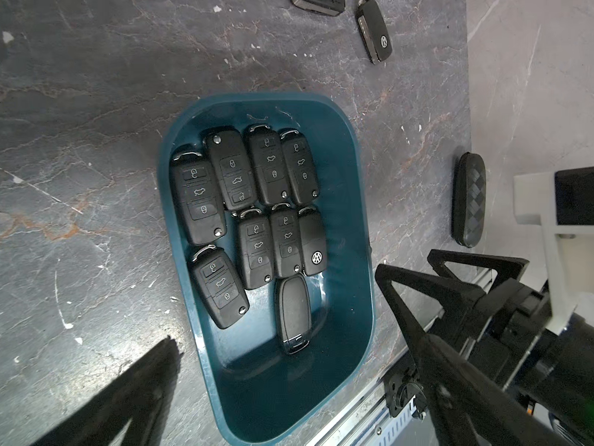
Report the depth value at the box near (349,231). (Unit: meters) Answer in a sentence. The estimated depth of the box near (349,231) from the camera is 0.251 m.
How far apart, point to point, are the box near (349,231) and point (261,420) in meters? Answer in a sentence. In the real scene, the box near (349,231) and point (261,420) are separated by 0.172 m, point to point.
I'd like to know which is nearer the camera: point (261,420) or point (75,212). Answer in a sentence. Point (261,420) and point (75,212) differ in depth, and the closer of them is point (75,212).
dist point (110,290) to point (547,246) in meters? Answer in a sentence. The vector from point (110,290) to point (547,246) has a length of 0.294 m.
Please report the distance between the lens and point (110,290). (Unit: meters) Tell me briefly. Point (110,290) sits 0.186 m from the camera.
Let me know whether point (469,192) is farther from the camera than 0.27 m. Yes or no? Yes.
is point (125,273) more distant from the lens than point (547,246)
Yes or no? Yes.
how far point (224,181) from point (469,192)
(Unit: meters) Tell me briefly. The estimated distance from point (469,192) to point (224,181) is 0.440 m.
